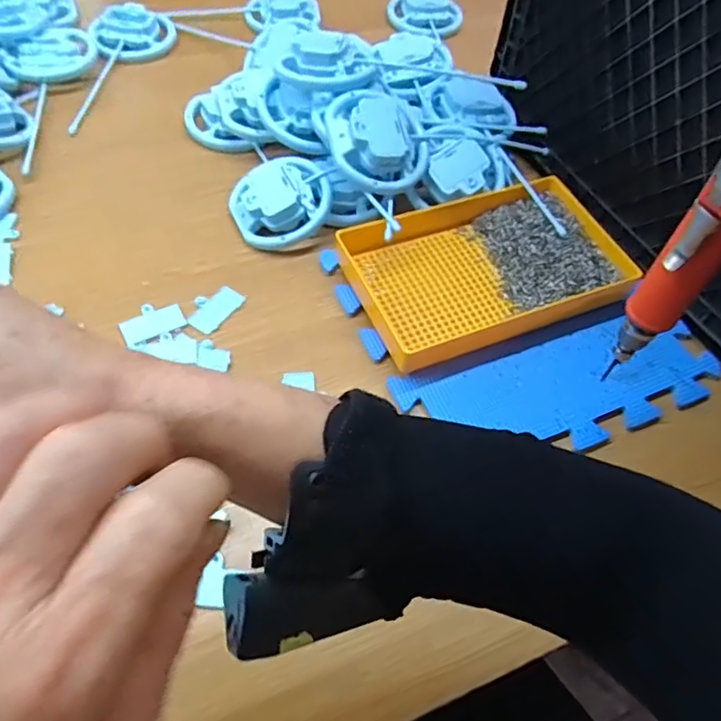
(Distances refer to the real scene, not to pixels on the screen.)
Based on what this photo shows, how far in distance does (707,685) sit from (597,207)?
19.65 inches

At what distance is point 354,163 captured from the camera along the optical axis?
0.552m

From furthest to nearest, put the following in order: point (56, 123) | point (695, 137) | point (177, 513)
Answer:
point (56, 123) > point (695, 137) > point (177, 513)

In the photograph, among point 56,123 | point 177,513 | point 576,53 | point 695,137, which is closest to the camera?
point 177,513

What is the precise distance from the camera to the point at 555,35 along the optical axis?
58.6 cm

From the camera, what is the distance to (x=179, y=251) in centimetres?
57.6

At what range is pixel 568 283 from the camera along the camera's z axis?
0.526 meters

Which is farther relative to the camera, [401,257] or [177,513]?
[401,257]

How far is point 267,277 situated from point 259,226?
0.195ft

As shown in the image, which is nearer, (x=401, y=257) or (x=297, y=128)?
(x=401, y=257)

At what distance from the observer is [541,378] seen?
0.493 m

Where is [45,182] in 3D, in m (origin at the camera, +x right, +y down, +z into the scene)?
(-0.326, -0.183, 0.615)

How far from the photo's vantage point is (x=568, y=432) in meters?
0.463

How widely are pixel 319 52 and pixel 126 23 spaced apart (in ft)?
1.151

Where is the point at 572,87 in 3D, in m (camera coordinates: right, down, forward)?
(0.213, -0.269, 0.586)

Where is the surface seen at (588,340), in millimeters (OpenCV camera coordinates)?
(210, -17, 520)

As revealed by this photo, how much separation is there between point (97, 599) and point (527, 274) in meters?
0.488

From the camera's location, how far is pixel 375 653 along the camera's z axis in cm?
36.6

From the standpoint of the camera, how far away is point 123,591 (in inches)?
4.77

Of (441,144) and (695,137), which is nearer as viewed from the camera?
(695,137)

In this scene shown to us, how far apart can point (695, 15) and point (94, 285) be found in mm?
540

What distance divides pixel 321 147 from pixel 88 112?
291 millimetres

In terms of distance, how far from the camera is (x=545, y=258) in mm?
539
